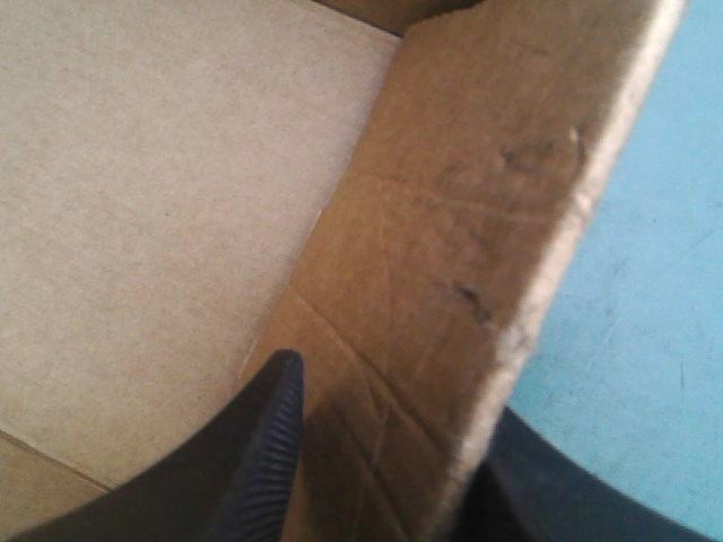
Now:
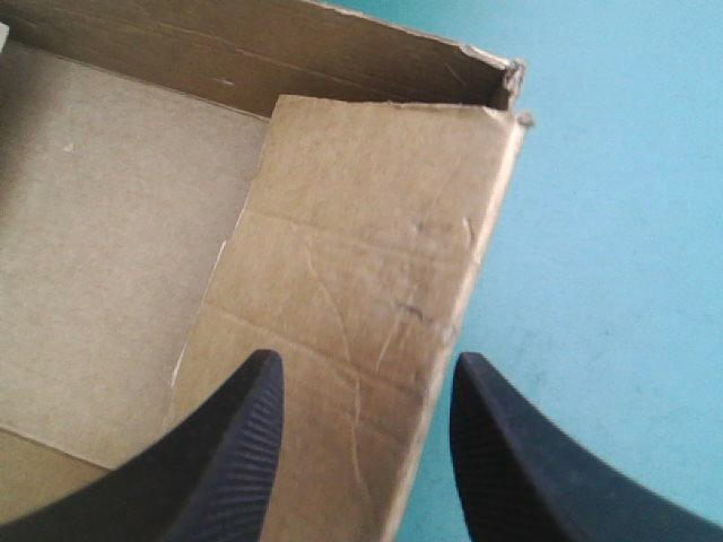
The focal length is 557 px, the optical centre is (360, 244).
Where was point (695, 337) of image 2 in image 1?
out of view
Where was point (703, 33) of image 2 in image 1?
out of view
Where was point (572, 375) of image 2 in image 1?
[659, 265]
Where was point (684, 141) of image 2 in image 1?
out of view
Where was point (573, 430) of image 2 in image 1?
[656, 340]
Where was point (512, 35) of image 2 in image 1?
out of view
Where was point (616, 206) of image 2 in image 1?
out of view
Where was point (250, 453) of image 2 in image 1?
on the gripper
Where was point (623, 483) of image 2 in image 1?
on the gripper
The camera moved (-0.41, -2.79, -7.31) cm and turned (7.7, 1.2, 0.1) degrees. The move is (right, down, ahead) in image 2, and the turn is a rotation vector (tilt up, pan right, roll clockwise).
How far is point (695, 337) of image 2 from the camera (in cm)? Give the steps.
Same point in image 1: out of view, so can't triangulate
Estimated depth ≈ 24.9 cm
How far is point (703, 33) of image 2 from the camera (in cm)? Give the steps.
Same point in image 1: out of view, so can't triangulate
Estimated depth ≈ 27.1 cm
